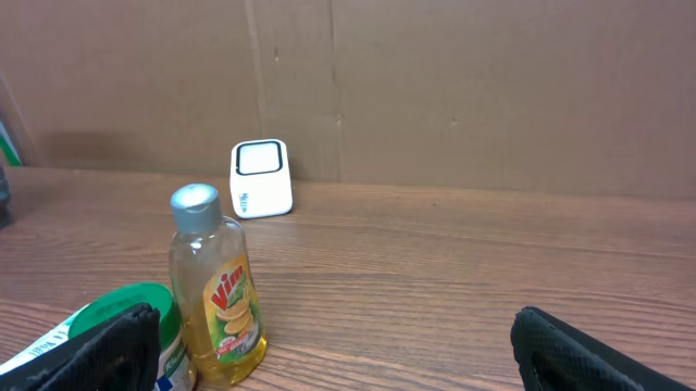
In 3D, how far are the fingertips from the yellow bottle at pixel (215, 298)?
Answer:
18.5 cm
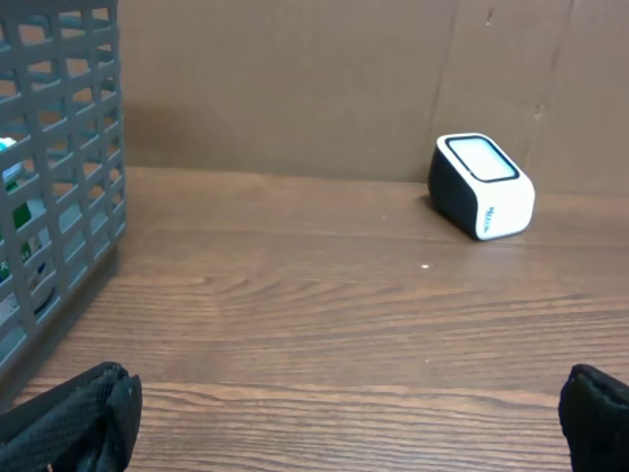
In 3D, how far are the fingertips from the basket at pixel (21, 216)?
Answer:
24.5 cm
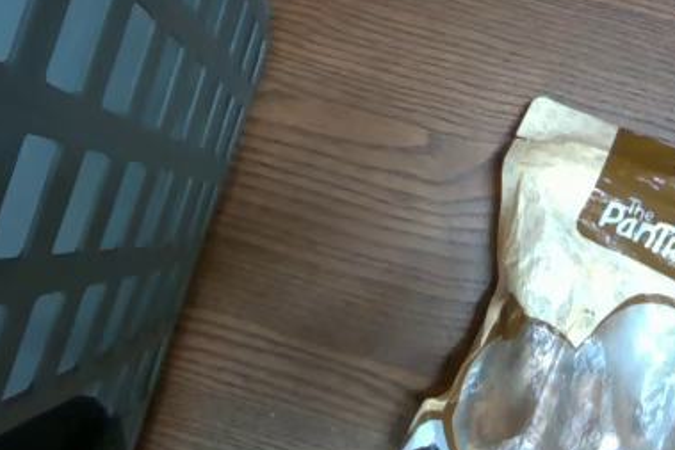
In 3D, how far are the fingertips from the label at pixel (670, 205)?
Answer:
21.4 cm
